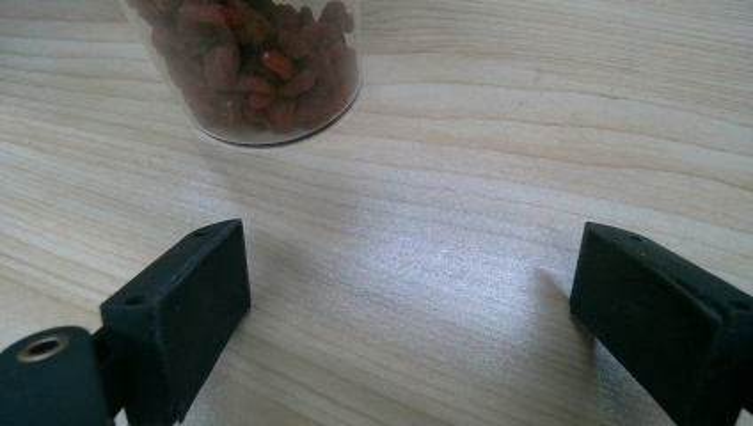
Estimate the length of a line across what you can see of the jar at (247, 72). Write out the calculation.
Real size ≈ 5.8 cm
Opposite edges: (160, 72), (359, 72)
Apparent size = 359 − 160 = 199 px
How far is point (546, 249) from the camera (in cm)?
10.7
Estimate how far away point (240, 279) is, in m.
0.082
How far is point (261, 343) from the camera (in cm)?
9.4
